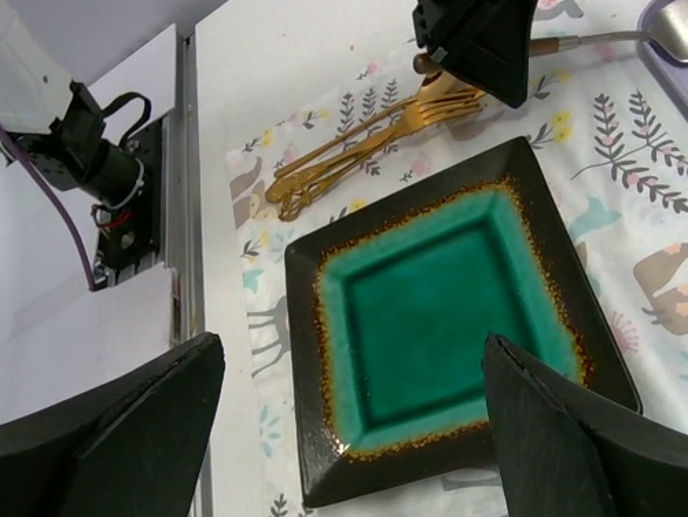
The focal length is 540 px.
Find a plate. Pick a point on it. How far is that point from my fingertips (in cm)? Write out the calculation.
Where the fingertips would meet: pixel (352, 347), depth: about 14.9 cm
Plate: pixel (400, 289), depth: about 38.8 cm
Ahead = object depth - fingertip depth = 38.8 - 14.9 = 23.9 cm
Right of the fingertips: about 2.4 cm
Down from the fingertips: about -1.5 cm
Total distance = sqrt(ahead^2 + right^2 + down^2) = sqrt(23.9^2 + 2.4^2 + (-1.5)^2) = 24.1 cm
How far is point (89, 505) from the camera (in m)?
0.080
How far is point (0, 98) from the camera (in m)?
0.456
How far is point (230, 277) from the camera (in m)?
0.496
